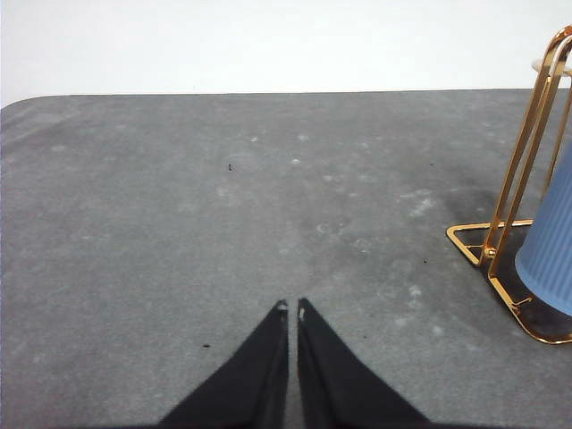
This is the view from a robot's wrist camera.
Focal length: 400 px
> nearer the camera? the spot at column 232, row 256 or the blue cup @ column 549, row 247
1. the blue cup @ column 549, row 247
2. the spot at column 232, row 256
1
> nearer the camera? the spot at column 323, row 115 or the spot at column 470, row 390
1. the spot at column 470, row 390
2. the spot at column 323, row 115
1
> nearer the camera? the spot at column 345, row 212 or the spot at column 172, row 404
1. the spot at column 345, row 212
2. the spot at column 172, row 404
2
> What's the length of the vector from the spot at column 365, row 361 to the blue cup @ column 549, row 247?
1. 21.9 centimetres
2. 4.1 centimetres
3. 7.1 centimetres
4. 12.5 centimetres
4
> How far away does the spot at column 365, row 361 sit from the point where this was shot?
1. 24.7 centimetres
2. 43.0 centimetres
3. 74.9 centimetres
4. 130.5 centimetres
1
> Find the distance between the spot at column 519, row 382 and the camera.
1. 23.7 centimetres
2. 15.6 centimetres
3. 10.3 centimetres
1
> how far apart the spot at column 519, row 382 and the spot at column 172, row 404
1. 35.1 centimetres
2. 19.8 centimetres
2
